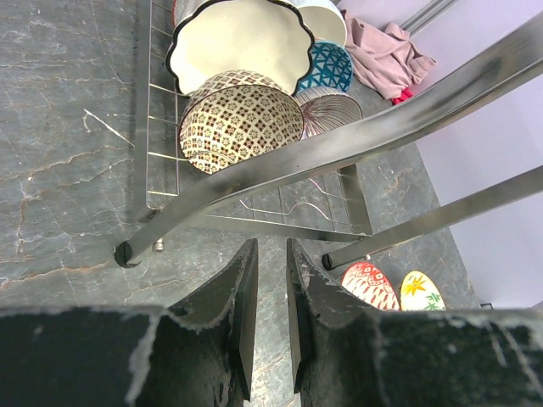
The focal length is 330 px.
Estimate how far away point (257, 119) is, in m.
0.304
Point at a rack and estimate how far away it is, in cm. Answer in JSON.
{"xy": [485, 76], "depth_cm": 13.3}
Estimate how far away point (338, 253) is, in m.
0.445
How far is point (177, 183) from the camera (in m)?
0.346
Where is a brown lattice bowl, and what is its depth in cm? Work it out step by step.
Pixel: (240, 116)
Edge pixels: (179, 137), (288, 95)
Span in pixels = sqrt((288 - 179)**2 + (137 - 95)**2) = 117 px
Real span ~ 10.7 cm
Depth = focal length * real span / span in pixels = 330 * 10.7 / 117 = 30.2 cm
